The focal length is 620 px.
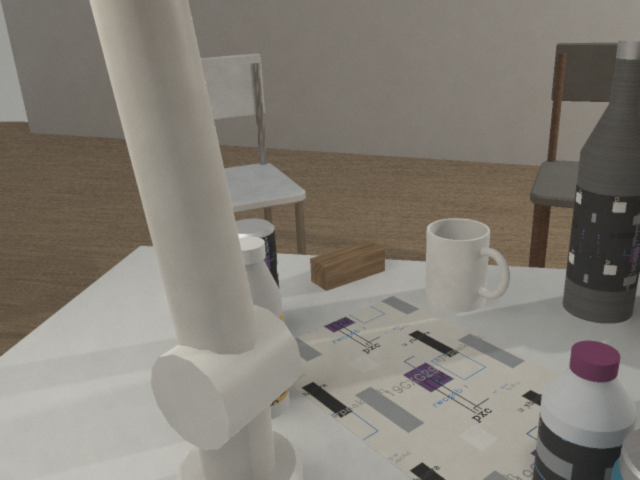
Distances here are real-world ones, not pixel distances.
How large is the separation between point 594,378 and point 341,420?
0.776ft

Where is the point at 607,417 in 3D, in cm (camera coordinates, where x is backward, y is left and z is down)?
(-39.9, -18.5, 11.5)

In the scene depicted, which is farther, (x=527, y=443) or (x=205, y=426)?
(x=527, y=443)

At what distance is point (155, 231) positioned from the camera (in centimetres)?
38.2

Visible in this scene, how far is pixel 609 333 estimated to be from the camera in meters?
0.675

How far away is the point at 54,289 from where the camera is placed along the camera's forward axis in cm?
243.3

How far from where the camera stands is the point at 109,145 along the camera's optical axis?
15.501ft

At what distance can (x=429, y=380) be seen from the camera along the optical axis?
2.001ft

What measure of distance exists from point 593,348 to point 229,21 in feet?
13.595

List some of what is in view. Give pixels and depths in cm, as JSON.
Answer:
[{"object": "block", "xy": [347, 265], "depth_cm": 80.5}, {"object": "bottle", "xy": [608, 205], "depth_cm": 64.5}]

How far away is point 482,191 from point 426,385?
111.85 inches

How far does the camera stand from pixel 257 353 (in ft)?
1.362

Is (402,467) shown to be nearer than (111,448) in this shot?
Yes

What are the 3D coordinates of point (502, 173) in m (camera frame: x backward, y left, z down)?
(-3.594, -1.061, -0.387)

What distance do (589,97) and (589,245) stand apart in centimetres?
154.6

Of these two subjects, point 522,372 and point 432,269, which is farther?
point 432,269

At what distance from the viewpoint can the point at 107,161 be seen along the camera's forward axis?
14.016 feet

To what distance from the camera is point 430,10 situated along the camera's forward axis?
362.9cm
